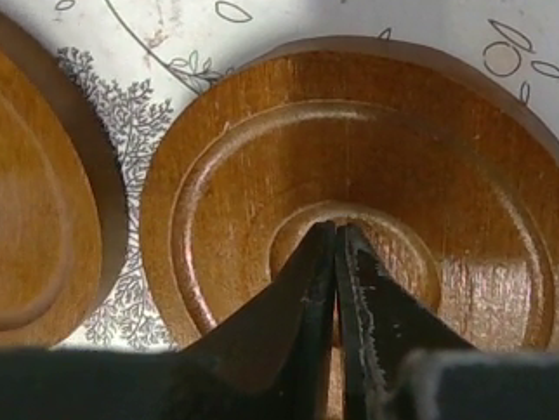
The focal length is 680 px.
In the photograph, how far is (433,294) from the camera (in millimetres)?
152

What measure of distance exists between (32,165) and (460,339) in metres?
0.128

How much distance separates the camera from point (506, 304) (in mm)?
145

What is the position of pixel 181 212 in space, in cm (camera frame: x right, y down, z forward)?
(-2.3, 0.0, 16.4)

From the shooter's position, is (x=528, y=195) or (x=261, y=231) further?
(x=261, y=231)

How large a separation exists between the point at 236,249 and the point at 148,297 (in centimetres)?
4.3

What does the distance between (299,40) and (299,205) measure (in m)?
0.037

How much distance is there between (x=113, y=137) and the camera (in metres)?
0.175

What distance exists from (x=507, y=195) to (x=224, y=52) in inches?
2.73

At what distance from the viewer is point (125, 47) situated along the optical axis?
0.530 ft

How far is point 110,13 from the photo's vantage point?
0.159 metres

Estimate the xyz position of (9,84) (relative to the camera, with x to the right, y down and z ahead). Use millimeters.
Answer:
(-64, -30, 164)

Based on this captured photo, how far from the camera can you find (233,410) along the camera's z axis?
4.2 centimetres

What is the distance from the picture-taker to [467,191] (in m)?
0.136

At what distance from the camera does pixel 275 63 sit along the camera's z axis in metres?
0.137

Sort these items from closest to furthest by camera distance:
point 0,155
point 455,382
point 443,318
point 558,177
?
point 455,382
point 558,177
point 443,318
point 0,155

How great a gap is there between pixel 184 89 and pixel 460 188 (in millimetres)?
68

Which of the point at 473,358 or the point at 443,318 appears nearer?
the point at 473,358

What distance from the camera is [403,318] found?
0.294 feet

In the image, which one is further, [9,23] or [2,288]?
[2,288]

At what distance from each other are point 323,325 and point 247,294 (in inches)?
3.02

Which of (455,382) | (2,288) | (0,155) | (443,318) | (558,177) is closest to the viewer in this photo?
(455,382)

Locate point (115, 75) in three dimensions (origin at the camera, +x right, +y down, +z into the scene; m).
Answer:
(-0.039, -0.033, 0.166)
